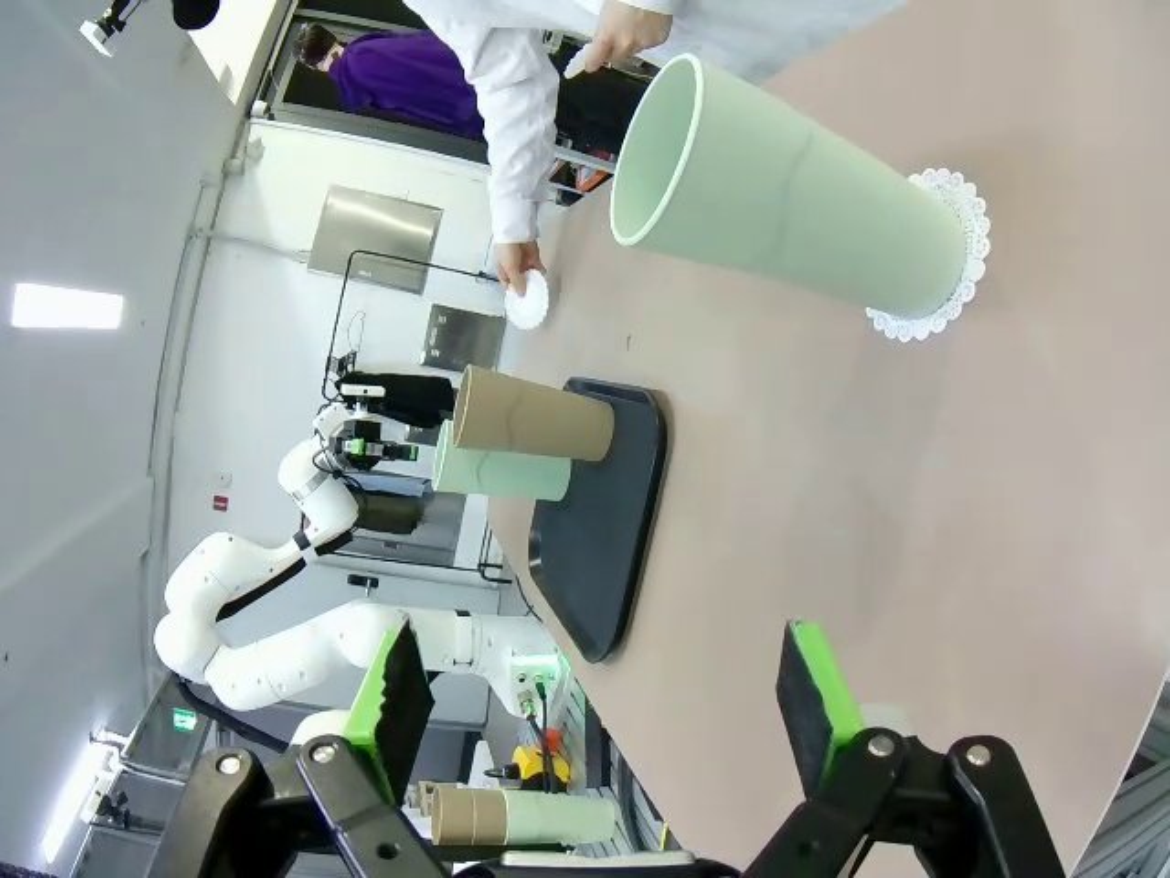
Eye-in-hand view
The mint cup seen at column 728, row 182 stays put while the tan cup seen at column 505, row 412 is moved to it. Is that move closer to the camera or farther from the camera?
=> closer
Seen from the wrist camera, is moving the tan cup seen at column 505, row 412 toward the mint cup seen at column 728, row 182 a move to the right or to the left?
=> right
If the robot picked up the mint cup seen at column 728, row 182, which way would it have to carry it in the image to reach the tan cup seen at column 505, row 412, down or up?
=> down
Is the 10 cm finger gap too small to fit the tan cup seen at column 505, row 412?
=> Nope
